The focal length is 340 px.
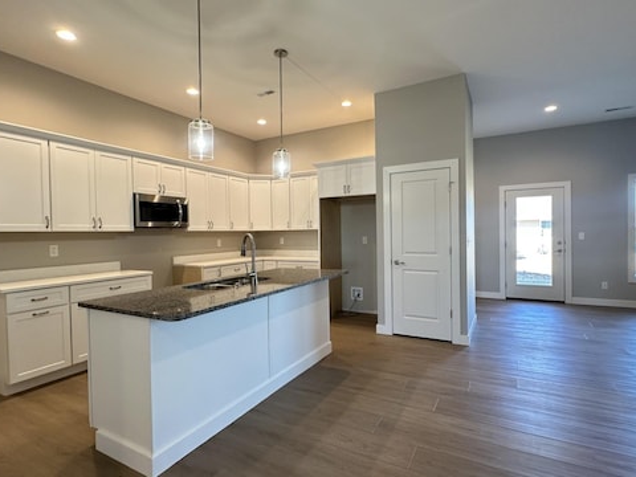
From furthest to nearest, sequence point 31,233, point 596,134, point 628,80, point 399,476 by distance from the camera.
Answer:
point 596,134 > point 628,80 > point 31,233 > point 399,476

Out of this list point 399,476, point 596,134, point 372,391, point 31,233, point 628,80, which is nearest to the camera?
point 399,476

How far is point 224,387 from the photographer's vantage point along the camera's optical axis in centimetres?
241

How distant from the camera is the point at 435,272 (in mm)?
4160

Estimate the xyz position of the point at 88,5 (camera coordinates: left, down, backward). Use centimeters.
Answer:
(178, -180, -269)

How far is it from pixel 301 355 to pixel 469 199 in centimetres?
278

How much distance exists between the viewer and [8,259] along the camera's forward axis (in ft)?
11.0

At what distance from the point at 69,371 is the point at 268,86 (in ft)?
12.3

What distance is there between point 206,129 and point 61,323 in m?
2.28

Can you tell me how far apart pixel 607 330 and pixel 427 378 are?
306cm

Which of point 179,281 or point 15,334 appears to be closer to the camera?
point 15,334

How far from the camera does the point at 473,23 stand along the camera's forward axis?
117 inches

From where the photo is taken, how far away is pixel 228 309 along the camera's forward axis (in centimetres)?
243

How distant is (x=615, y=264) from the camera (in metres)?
5.81

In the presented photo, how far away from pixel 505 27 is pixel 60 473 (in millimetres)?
4595

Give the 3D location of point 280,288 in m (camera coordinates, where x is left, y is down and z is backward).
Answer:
(0.29, 0.38, -2.62)

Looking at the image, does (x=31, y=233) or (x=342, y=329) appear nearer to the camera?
(x=31, y=233)

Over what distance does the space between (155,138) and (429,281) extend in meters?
4.15

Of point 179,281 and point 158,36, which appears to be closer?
point 158,36

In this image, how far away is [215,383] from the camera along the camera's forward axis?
7.65 feet

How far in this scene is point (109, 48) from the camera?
3292 millimetres

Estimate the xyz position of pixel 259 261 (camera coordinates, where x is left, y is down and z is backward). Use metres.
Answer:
(0.98, 0.39, -5.77)

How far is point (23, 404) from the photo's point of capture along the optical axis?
2791 millimetres
